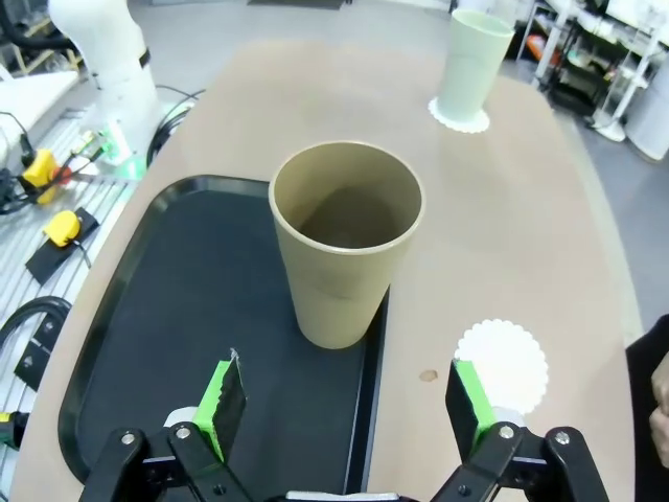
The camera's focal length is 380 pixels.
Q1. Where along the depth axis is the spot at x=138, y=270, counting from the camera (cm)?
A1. Around 34.5 cm

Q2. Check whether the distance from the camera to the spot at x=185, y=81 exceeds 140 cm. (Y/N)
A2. Y

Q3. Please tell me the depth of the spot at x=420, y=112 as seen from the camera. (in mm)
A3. Around 521 mm

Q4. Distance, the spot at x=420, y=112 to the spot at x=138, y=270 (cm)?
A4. Around 43.4 cm

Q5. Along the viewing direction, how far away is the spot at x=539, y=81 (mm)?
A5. Around 2241 mm

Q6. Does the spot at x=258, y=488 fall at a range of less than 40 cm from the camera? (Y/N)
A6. Y

